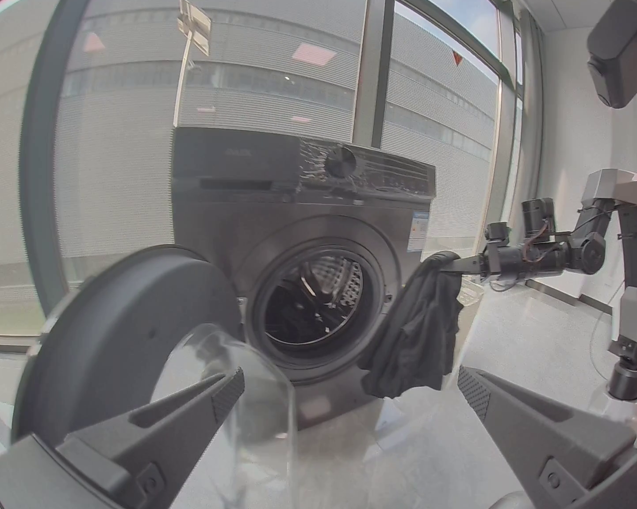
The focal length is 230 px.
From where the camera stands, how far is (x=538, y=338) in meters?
1.041

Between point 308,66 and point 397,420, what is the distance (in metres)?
1.536

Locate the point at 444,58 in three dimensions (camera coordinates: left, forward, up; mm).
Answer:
(-807, 1101, 1338)

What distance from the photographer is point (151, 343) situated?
0.469ft

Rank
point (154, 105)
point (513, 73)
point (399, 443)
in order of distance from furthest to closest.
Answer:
point (513, 73)
point (154, 105)
point (399, 443)

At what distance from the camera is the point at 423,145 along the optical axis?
122.6 centimetres

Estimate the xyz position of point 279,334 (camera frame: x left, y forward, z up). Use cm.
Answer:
(12.2, 67.9, -24.2)

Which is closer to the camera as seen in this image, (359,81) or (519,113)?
(359,81)

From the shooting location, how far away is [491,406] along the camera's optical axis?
0.059 meters

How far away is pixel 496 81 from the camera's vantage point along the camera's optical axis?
1.361m

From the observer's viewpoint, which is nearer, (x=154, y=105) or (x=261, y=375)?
(x=261, y=375)

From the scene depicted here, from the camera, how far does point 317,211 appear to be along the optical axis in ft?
1.438

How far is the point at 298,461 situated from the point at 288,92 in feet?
4.590

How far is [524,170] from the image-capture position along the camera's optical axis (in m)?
1.500

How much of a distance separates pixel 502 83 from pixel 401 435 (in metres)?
2.629

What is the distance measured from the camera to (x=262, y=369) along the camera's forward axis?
307 mm

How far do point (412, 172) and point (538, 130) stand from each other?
2.175m

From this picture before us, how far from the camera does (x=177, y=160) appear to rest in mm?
312

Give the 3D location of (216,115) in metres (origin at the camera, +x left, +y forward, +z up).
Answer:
(0.434, 0.839, 0.573)

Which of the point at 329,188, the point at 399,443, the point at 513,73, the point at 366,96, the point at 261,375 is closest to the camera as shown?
the point at 261,375

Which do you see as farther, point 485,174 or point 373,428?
point 485,174

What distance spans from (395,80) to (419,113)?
247 mm

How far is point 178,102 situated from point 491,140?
2242 millimetres
